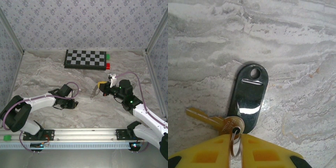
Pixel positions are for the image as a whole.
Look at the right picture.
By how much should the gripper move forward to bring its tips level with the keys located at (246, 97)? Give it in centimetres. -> about 1.3 centimetres
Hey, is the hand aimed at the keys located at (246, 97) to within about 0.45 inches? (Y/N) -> N
